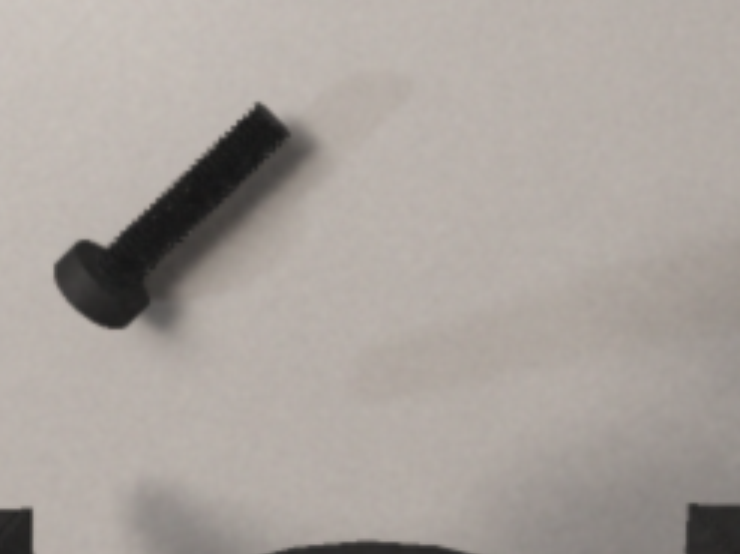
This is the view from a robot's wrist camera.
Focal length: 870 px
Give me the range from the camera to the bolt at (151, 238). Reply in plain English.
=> The bolt at (151, 238) is at a depth of 13.9 cm.
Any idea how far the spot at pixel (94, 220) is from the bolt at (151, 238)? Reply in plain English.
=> The distance of the spot at pixel (94, 220) from the bolt at (151, 238) is about 1.7 cm.
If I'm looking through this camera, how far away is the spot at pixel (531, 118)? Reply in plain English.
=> Along the camera's viewing axis, the spot at pixel (531, 118) is 14.3 cm out.
